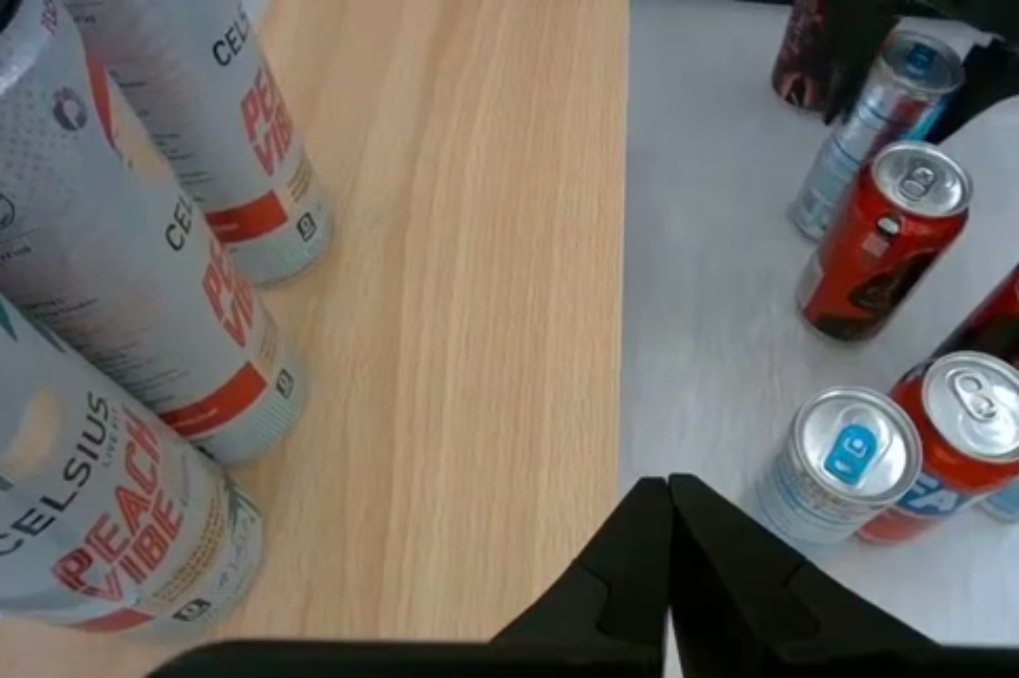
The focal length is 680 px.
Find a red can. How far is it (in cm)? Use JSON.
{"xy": [896, 227], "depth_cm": 35.6}
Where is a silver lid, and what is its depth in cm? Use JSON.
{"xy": [854, 433], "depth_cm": 27.5}
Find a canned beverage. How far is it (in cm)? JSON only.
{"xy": [55, 206], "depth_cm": 13.2}
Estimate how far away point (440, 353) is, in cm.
26.4
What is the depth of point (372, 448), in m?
0.244
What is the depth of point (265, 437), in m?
0.232
